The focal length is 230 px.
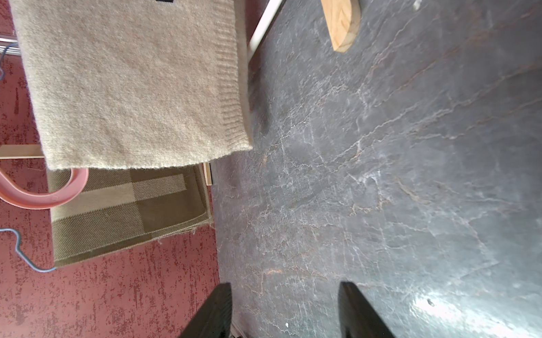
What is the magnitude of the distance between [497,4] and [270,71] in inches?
10.38

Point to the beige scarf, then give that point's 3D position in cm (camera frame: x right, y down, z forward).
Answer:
(127, 71), at (-16.2, -10.3, 26.7)

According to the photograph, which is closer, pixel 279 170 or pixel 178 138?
pixel 178 138

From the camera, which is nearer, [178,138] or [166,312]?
[178,138]

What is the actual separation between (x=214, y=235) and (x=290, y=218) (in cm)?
52.8

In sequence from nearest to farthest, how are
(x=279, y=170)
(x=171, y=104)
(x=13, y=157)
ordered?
1. (x=171, y=104)
2. (x=279, y=170)
3. (x=13, y=157)

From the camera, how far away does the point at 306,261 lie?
29.9 centimetres

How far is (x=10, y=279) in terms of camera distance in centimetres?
56.6

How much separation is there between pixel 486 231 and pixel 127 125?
33.7 centimetres

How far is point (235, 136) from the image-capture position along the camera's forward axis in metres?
0.34

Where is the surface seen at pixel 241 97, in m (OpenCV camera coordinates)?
(-0.042, -0.097, 0.334)

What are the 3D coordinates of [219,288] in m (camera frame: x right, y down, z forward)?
(-0.019, 0.043, 0.090)

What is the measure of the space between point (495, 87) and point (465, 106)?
0.01 metres

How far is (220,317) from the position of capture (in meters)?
0.08

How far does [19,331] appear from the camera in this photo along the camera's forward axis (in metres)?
0.56

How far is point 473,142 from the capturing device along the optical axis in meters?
0.13

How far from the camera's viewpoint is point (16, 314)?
1.849 feet

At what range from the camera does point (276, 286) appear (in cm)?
37.8
